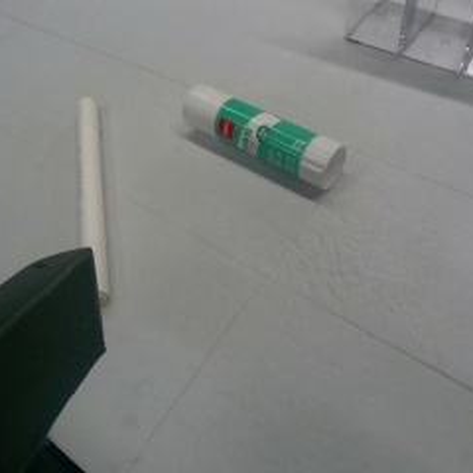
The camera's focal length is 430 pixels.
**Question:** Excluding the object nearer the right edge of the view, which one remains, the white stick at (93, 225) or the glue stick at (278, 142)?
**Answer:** The white stick

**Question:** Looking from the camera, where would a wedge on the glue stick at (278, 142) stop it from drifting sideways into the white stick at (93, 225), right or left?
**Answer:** Left

